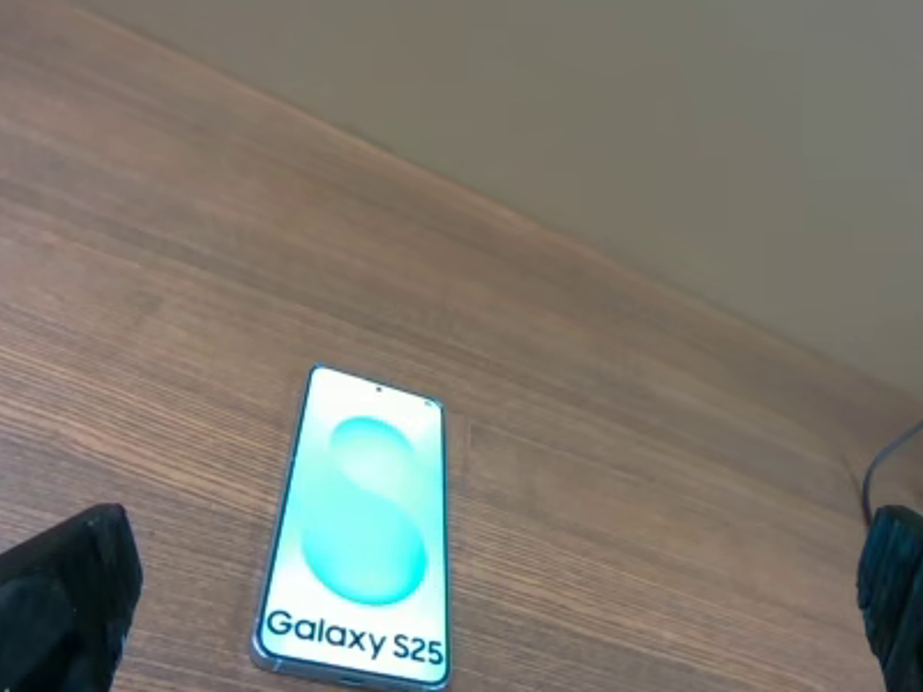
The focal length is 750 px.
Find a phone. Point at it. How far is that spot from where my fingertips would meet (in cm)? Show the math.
Where the fingertips would meet: at (501, 543), depth ≈ 9.5 cm
Phone: at (356, 596), depth ≈ 27.0 cm
Ahead = object depth - fingertip depth = 27.0 - 9.5 = 17.5 cm
Right of the fingertips ≈ -5.4 cm
Down from the fingertips ≈ 8.1 cm
Distance = √(ahead² + right² + down²) = √(17.5² + (-5.4)² + 8.1²) = 20.0 cm
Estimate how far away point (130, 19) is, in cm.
55.7
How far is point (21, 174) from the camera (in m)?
0.376
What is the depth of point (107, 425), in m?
0.286
